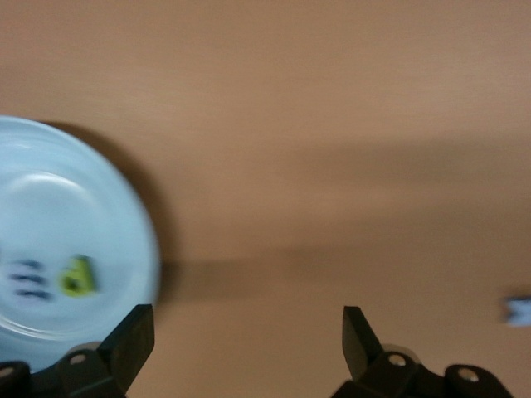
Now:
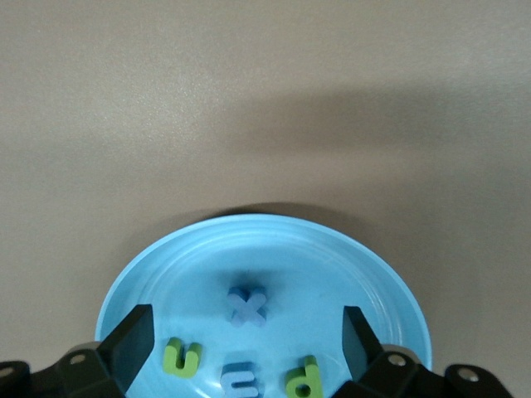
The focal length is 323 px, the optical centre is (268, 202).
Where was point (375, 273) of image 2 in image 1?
[108, 174]
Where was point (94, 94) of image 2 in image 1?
out of view
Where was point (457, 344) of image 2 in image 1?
[202, 250]
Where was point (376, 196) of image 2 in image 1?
[119, 118]
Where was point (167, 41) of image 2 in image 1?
out of view
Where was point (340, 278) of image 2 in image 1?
[95, 184]
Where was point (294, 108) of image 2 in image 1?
[48, 43]
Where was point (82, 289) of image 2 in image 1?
out of view
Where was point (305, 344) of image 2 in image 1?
[76, 245]
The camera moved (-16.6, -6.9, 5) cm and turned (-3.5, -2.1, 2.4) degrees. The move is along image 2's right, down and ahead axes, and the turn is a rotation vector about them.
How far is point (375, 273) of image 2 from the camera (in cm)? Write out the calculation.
Match in image 1: (108, 174)
Lens distortion: small
Corrected for the turn = (108, 174) rotated by (3.5, 2.1, -2.4) degrees = (120, 161)
Parallax in x = 120 - 375 = -255 px
Pixels from centre = 120 - 268 = -148 px
Depth = (focal length * move right - pixels from centre * move ahead) / parallax = (323 * (-16.6) - (-148) * 5) / (-255) = (-5361.8 - (-740)) / (-255) = -4621.8 / (-255) = 18.1 cm
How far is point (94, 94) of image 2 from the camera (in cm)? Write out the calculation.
Match in image 1: out of view, so can't triangulate
Estimated depth ≈ 17.7 cm
